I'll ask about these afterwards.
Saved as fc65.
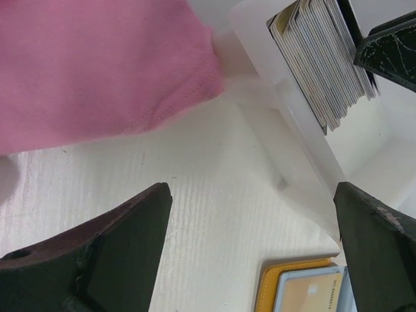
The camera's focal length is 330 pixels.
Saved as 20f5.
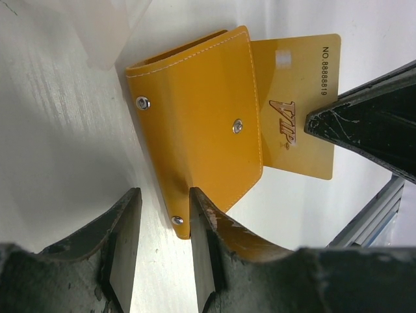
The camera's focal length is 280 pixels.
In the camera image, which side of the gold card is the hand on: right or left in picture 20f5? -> left
